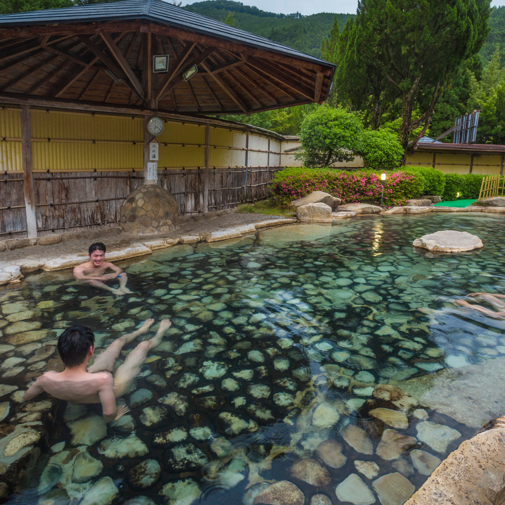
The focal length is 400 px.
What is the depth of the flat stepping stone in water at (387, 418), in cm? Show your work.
Edges: (368, 413), (407, 421)
Real size ≈ 30.6 cm
Size in pixels = sqrt((407 - 368)^2 + (421 - 413)^2) = 40 px
Depth = focal length * real size / size in pixels = 400 * 30.6 / 40 = 306.0 cm
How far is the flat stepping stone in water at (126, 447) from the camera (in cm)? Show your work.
Edges: (98, 452), (145, 444)
Real size ≈ 31.8 cm
Size in pixels = sqrt((145 - 98)^2 + (452 - 444)^2) = 48 px
Depth = focal length * real size / size in pixels = 400 * 31.8 / 48 = 265.0 cm
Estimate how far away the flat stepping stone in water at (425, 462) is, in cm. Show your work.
Edges: (409, 452), (437, 466)
Real size ≈ 20.0 cm
Size in pixels = sqrt((437 - 409)^2 + (466 - 452)^2) = 31 px
Depth = focal length * real size / size in pixels = 400 * 20.0 / 31 = 258.1 cm
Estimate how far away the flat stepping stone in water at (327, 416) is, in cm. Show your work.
Edges: (312, 415), (339, 415)
Real size ≈ 20.3 cm
Size in pixels = 339 - 312 = 27 px
Depth = focal length * real size / size in pixels = 400 * 20.3 / 27 = 300.7 cm
